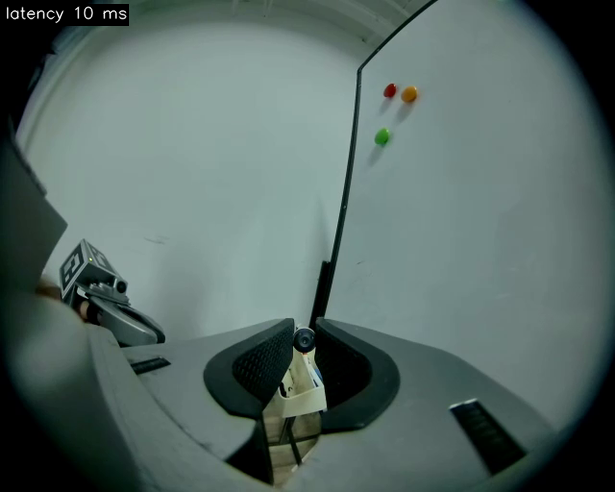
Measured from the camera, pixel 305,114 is 621 mm away.
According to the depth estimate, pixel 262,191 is 620 mm from the camera.
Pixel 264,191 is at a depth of 624 mm.
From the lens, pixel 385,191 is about 179 mm away.
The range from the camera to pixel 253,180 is 597 mm.
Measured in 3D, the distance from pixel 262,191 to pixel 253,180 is 68 mm.
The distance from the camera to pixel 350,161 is 275 mm.
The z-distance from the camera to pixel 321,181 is 711 mm.
